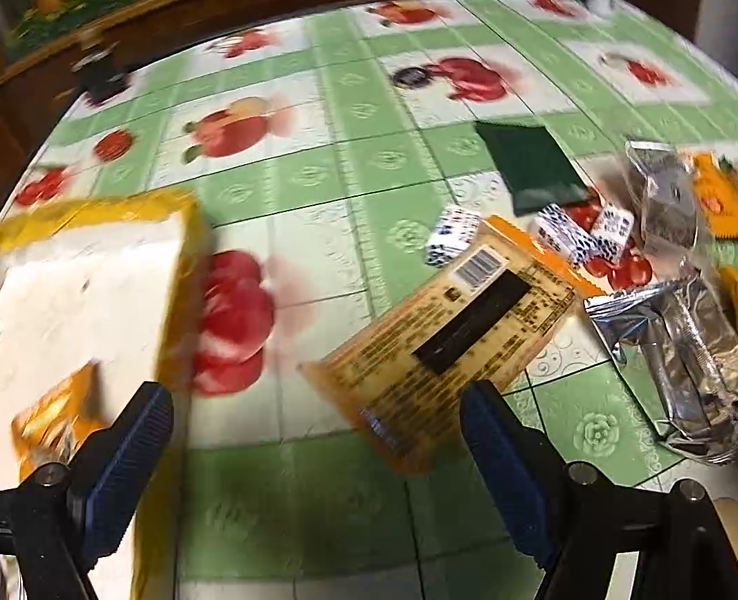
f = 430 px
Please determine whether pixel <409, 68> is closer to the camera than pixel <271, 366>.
No.

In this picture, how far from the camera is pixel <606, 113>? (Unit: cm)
28.1 centimeters.

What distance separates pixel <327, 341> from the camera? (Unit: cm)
19.2 centimeters.

